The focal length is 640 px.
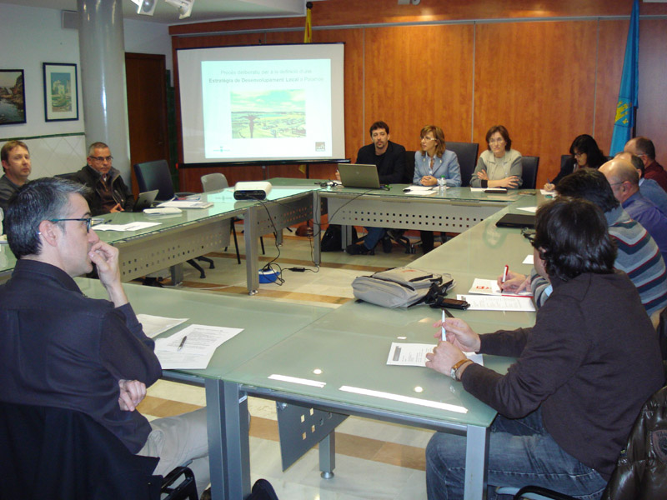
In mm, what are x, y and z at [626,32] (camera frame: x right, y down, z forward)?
(2888, -2148, 6305)

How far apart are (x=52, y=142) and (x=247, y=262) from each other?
297 centimetres

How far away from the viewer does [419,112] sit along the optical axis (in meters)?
7.18

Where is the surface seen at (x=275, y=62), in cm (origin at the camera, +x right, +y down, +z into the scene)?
(-66, -214, 730)

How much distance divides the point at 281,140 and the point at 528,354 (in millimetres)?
6156

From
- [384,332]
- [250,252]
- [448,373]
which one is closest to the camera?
[448,373]

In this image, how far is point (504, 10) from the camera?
6.62 meters

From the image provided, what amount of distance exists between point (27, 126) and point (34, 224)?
17.7 feet

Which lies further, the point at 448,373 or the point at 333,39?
the point at 333,39

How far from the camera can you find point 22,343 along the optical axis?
1.48 meters

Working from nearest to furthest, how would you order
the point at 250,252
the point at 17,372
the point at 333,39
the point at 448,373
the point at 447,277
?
1. the point at 17,372
2. the point at 448,373
3. the point at 447,277
4. the point at 250,252
5. the point at 333,39

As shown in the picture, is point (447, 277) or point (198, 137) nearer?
point (447, 277)

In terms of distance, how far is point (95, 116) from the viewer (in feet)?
19.3

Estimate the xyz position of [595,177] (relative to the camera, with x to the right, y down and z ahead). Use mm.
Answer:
(1089, -300, 2658)

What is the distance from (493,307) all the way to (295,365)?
36.1 inches

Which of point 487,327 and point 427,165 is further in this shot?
point 427,165

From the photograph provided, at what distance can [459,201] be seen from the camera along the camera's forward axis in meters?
5.20

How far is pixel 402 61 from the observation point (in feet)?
23.4

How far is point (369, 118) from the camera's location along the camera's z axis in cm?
741

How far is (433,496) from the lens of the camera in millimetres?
1843

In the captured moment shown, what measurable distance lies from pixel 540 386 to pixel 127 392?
3.43 ft

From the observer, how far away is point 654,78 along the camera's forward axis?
6332mm

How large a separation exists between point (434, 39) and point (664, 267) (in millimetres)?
4971
